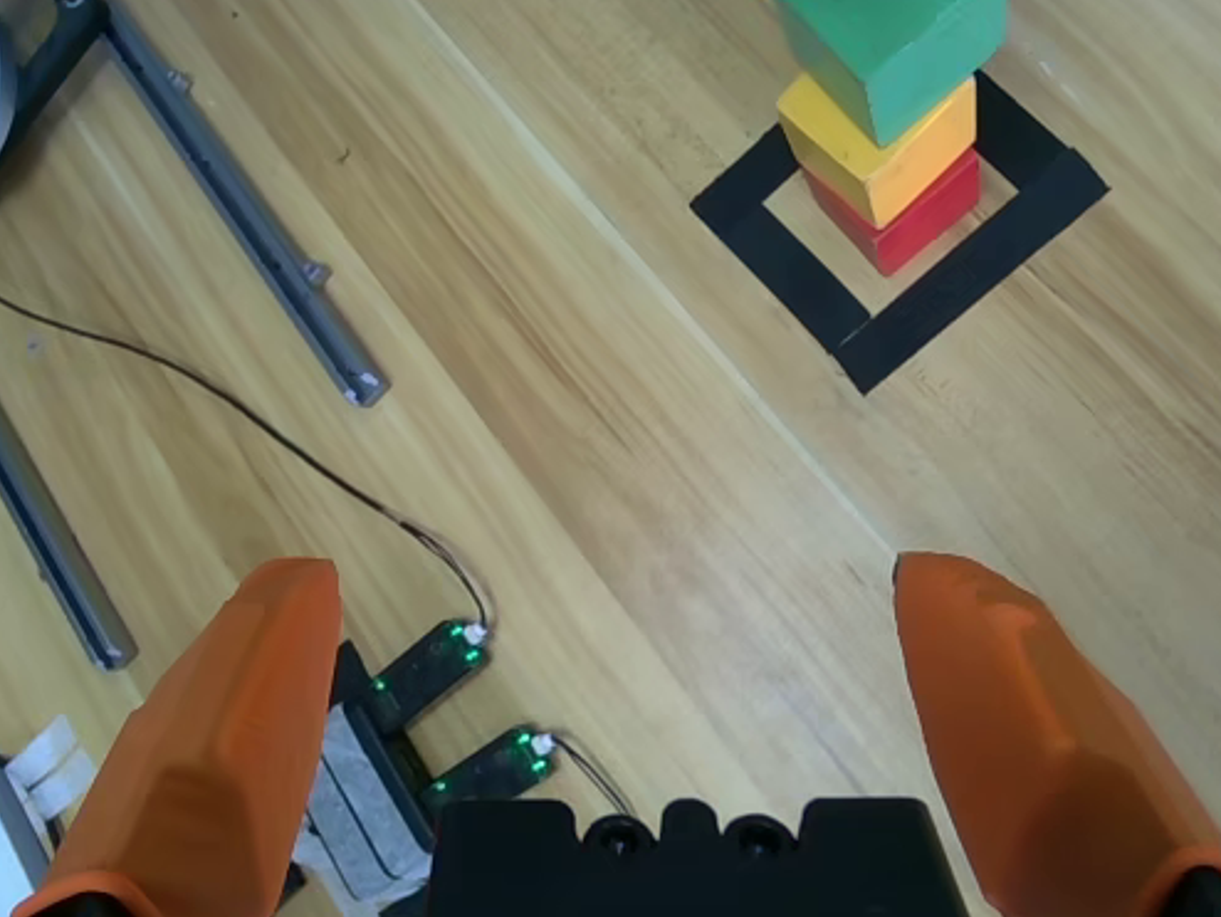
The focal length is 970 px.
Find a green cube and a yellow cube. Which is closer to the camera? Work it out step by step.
Green cube: at (891, 8), depth ≈ 22.8 cm
Yellow cube: at (873, 176), depth ≈ 26.9 cm
Compare the depths: 22.8 < 26.9
Closer: green cube
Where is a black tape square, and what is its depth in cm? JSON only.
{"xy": [1056, 181], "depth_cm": 32.3}
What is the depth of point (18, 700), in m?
0.502
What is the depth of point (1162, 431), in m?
0.309
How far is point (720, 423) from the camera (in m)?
0.365
